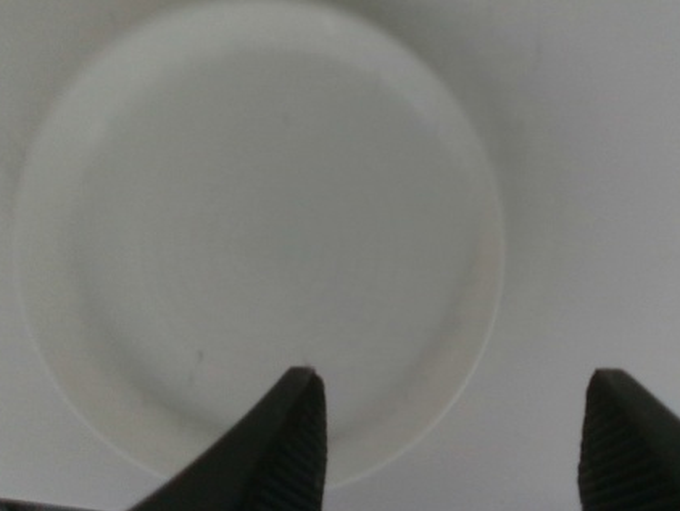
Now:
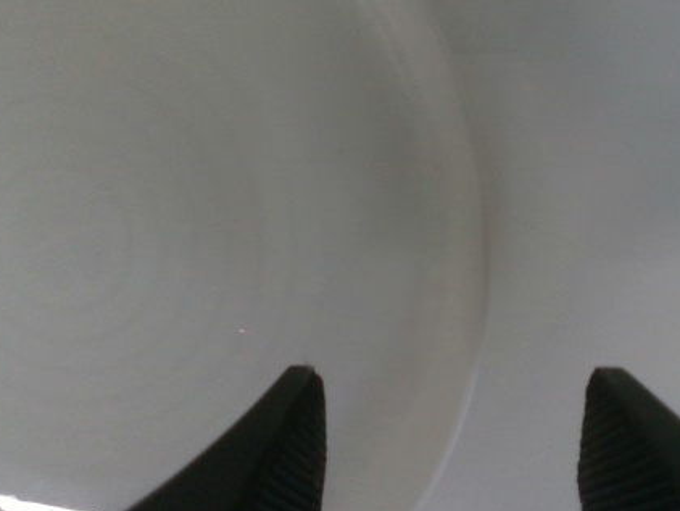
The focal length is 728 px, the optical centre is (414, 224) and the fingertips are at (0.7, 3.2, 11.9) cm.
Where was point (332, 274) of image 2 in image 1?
[415, 274]
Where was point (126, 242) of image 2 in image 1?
[301, 243]
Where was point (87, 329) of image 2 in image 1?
[271, 295]
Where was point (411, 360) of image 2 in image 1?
[456, 328]
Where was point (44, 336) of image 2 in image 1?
[246, 297]
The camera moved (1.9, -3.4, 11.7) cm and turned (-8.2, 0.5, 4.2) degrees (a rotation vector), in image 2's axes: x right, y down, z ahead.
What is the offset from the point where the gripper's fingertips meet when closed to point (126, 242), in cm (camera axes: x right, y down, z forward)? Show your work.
In image 1: (301, 243)
Lens distortion: small
Corrected for the turn = (301, 243) rotated by (8.2, -0.5, -4.2) degrees = (292, 147)
Shift in x = 292 - 126 = 166 px
Pixels from centre = 292 - 414 = -122 px
Depth = (focal length * move right - pixels from centre * move ahead) / shift = (728 * 1.9 - (-122) * 11.7) / 166 = (1383.2 - (-1427.4)) / 166 = 2810.6 / 166 = 16.9 cm
Right of the camera = (x - centre x) * depth / focal length = (126 - 414) * 16.9 / 728 = -6.7 cm
Down from the camera = (y - centre y) * depth / focal length = (242 - 224) * 16.9 / 728 = 0.4 cm
Offset = (right, down, depth) - fingertips = (-6.7, 0.4, 16.9) - (0.7, 3.2, 11.9) = (-7.4, -2.8, 5.0) cm
Between the fingers? no
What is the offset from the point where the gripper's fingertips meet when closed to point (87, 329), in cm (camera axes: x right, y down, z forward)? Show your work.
In image 1: (271, 295)
Lens distortion: small
Corrected for the turn = (271, 295) rotated by (8.2, -0.5, -4.2) degrees = (267, 201)
Shift in x = 267 - 87 = 180 px
Pixels from centre = 267 - 414 = -147 px
Depth = (focal length * move right - pixels from centre * move ahead) / shift = (728 * 1.9 - (-147) * 11.7) / 180 = (1383.2 - (-1719.9)) / 180 = 3103.1 / 180 = 17.2 cm
Right of the camera = (x - centre x) * depth / focal length = (87 - 414) * 17.2 / 728 = -7.7 cm
Down from the camera = (y - centre y) * depth / focal length = (329 - 224) * 17.2 / 728 = 2.5 cm
Offset = (right, down, depth) - fingertips = (-7.7, 2.5, 17.2) - (0.7, 3.2, 11.9) = (-8.4, -0.7, 5.3) cm
Between the fingers? no
